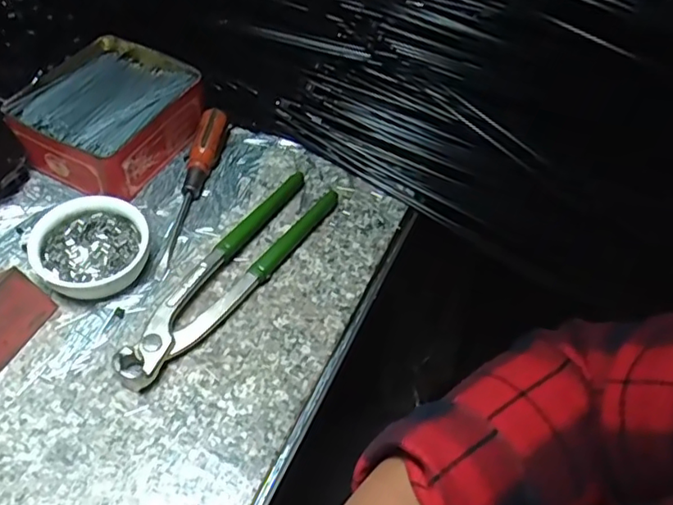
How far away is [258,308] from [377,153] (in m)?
0.176

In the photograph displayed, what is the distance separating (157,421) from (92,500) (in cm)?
5.0

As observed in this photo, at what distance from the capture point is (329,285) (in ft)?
1.293

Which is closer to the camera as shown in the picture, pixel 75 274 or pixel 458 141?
pixel 75 274

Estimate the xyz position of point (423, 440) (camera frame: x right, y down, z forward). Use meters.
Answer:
(0.038, 0.082, 0.256)

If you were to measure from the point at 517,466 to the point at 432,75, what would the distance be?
0.334 metres

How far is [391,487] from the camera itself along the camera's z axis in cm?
24.8

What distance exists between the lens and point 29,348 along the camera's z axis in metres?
0.337

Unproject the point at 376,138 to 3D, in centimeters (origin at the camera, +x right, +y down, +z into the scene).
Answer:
(3.3, -9.4, 48.1)

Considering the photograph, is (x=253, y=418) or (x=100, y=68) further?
(x=100, y=68)

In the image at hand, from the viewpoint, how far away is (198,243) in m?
0.402

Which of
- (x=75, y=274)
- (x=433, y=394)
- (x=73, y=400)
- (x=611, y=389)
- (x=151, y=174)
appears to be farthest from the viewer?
(x=433, y=394)

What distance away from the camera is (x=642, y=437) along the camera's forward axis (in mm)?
259

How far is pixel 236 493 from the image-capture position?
30.1 centimetres

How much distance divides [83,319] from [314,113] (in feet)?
0.820

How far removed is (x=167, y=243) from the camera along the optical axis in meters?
0.396

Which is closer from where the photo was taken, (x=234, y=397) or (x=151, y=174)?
(x=234, y=397)

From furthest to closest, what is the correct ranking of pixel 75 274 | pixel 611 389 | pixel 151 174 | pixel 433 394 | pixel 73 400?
pixel 433 394 > pixel 151 174 > pixel 75 274 > pixel 73 400 > pixel 611 389

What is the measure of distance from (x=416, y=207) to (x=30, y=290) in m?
0.275

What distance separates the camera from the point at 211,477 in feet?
0.996

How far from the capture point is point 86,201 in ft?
1.250

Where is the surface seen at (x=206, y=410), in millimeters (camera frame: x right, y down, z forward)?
(-74, 90, 328)

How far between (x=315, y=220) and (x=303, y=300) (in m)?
0.069
